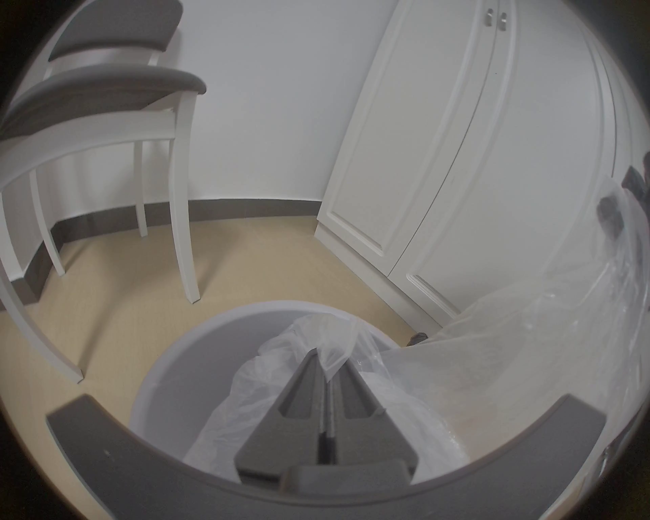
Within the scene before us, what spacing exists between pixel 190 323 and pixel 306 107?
0.86 meters

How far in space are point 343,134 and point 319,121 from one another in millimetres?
175

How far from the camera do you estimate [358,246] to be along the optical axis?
626 millimetres

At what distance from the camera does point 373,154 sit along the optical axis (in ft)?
1.67

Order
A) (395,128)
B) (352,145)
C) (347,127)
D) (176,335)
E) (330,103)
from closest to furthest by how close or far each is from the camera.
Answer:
(176,335) → (395,128) → (352,145) → (330,103) → (347,127)

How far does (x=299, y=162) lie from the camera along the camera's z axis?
75.9 centimetres

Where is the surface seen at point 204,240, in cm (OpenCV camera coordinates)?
(-42.3, -7.2, 54.5)

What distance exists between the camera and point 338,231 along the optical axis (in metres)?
0.68

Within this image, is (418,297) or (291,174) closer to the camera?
(418,297)

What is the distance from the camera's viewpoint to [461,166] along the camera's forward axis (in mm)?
335

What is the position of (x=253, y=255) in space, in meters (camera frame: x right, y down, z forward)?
(-0.243, -0.019, 0.570)

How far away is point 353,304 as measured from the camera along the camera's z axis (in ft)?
1.77

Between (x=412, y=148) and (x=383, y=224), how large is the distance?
249 mm

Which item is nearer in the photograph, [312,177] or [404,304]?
[404,304]

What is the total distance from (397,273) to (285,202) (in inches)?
24.98

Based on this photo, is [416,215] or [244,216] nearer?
[416,215]

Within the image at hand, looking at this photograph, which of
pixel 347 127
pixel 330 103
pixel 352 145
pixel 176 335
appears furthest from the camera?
pixel 347 127

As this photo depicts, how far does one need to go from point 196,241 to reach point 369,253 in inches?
23.78

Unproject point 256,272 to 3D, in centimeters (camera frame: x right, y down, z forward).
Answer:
(-20.7, 3.6, 51.3)

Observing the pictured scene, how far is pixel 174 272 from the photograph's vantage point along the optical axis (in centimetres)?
39.6

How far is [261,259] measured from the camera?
1.872 feet

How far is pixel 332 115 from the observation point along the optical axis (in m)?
0.68

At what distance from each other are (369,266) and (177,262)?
624 mm
